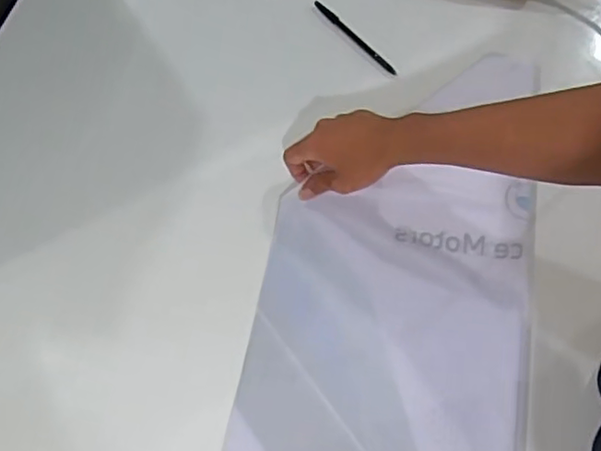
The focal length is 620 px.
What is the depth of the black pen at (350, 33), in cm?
73.2
